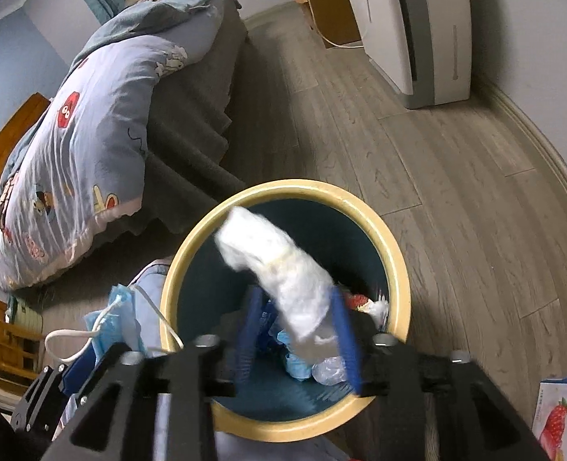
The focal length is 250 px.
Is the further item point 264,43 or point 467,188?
point 264,43

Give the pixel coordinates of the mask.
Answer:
(114,321)

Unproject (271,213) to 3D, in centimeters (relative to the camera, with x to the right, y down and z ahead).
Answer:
(-1.4, -1.9, 29.6)

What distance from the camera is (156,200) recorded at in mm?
448

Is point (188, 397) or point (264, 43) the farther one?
point (264, 43)

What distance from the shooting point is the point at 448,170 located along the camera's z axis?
47.6 cm

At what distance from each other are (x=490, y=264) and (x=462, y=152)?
286 millimetres

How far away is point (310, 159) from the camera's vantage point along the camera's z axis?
64.7 centimetres

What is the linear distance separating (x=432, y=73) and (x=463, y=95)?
146 mm

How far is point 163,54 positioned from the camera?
0.316 metres

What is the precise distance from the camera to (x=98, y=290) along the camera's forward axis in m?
0.779

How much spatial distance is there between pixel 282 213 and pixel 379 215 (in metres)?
0.286

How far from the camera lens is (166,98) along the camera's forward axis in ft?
1.331

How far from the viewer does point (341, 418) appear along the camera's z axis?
0.144 m

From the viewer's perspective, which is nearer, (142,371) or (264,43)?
(142,371)

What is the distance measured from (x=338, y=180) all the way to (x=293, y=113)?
1.149 ft

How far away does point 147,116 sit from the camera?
29.9cm

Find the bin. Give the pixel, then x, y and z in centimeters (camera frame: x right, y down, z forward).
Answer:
(398, 275), at (8.8, 3.5, 17.9)

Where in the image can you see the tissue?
(282, 267)

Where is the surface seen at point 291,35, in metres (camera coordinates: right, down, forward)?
(0.036, -1.225, 1.247)

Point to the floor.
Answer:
[463,168]
